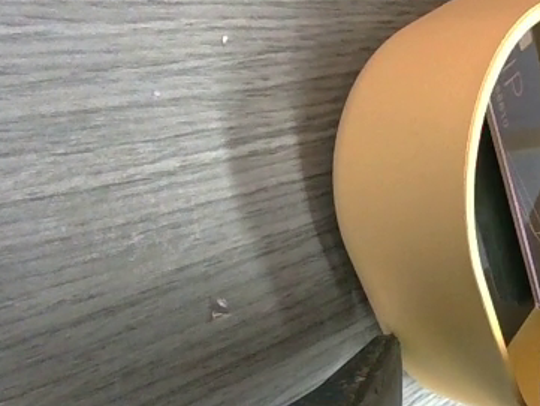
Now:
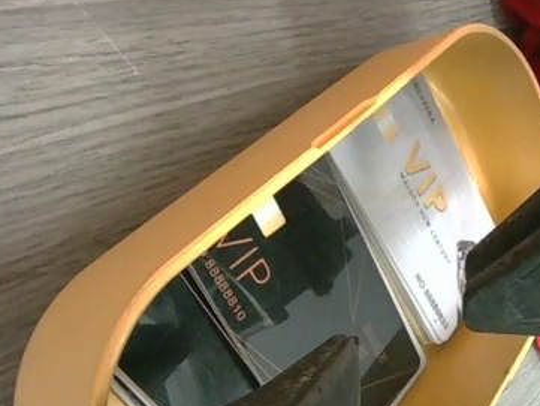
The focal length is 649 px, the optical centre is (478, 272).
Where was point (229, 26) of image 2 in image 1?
out of view
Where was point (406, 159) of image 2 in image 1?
out of view
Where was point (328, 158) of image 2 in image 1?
out of view
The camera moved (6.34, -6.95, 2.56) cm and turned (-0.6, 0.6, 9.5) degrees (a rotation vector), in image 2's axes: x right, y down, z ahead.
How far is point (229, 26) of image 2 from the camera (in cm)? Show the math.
In image 1: out of view, so can't triangulate
Estimated depth ≈ 17.8 cm
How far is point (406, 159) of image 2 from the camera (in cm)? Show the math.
In image 1: out of view, so can't triangulate
Estimated depth ≈ 21.7 cm
